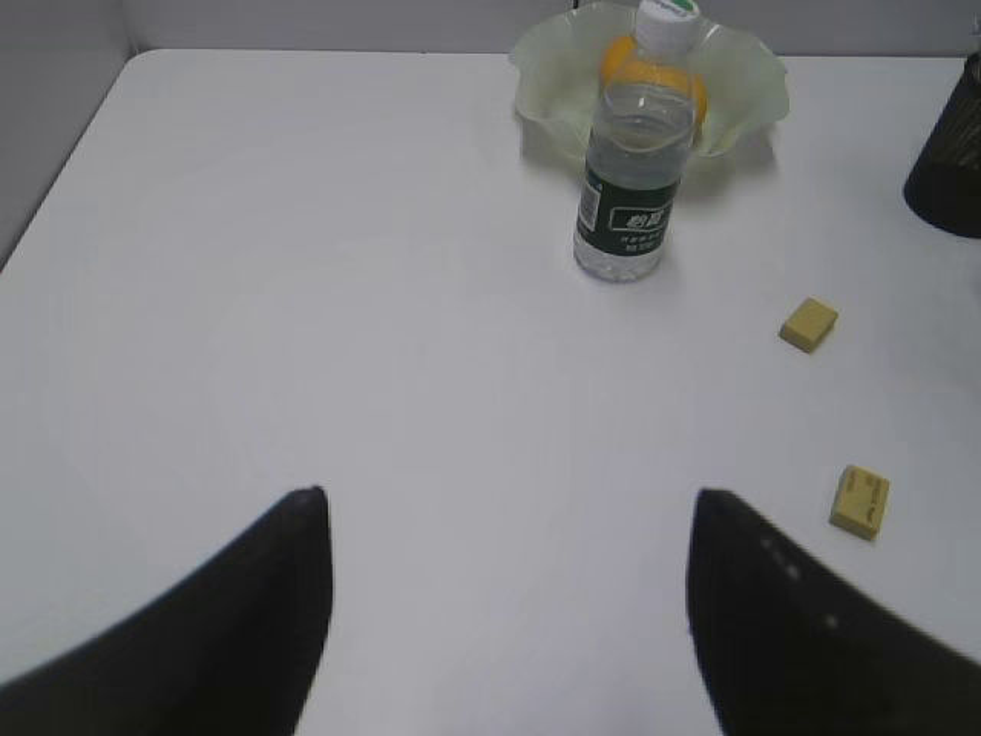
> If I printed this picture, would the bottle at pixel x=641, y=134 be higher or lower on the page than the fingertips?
higher
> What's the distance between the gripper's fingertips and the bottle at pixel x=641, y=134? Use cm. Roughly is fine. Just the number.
35
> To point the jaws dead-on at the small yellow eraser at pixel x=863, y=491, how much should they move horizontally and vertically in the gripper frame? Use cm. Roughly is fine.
right 19; down 14
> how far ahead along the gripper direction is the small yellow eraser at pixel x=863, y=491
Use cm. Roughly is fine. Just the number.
23
